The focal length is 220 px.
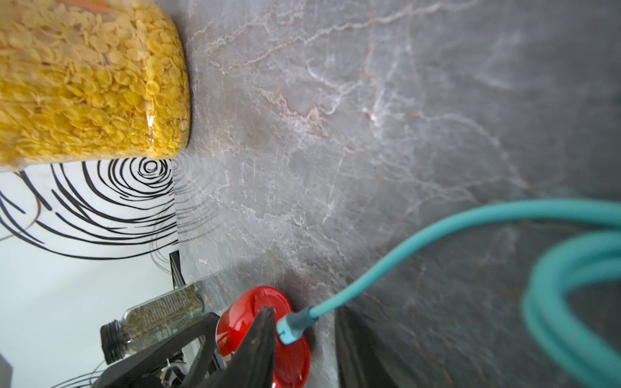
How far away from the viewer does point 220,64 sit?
14.6 centimetres

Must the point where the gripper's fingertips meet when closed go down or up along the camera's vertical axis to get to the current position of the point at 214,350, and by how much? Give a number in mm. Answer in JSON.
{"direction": "down", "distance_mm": 60}

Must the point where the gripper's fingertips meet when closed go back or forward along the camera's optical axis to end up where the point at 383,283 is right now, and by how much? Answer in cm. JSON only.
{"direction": "back", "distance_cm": 1.7}

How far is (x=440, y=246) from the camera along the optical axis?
0.062m

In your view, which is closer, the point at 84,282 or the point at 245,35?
the point at 245,35

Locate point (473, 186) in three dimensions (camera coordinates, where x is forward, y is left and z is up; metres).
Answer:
(0.054, -0.042, 0.001)

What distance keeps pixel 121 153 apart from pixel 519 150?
26.5 centimetres

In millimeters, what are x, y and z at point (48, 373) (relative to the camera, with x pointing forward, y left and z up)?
(398, 468, -309)

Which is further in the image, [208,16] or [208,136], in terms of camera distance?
[208,136]

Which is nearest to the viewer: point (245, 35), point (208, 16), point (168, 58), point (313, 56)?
point (313, 56)

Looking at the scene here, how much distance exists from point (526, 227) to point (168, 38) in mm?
240

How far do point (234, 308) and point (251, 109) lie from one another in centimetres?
11.2

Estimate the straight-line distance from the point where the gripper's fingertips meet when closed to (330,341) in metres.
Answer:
0.025

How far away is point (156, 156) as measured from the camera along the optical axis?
21.9 cm

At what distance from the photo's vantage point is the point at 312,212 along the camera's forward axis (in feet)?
0.330

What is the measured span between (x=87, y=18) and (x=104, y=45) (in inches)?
0.72

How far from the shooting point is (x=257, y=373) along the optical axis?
0.208 feet

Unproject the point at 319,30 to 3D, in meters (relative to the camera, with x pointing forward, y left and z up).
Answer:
(0.081, -0.006, 0.056)

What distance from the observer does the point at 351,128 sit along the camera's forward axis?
7.8cm

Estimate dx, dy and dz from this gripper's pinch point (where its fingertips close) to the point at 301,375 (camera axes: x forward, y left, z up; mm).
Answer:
(13, 2, -34)

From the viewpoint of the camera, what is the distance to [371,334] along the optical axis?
87 millimetres

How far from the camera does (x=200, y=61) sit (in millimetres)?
171

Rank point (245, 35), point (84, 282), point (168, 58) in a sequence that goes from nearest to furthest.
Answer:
point (245, 35) → point (168, 58) → point (84, 282)

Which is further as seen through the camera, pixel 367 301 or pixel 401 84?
pixel 367 301

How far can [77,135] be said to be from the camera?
0.537 ft

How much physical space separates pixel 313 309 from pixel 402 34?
102 millimetres

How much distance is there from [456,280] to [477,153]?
0.107ft
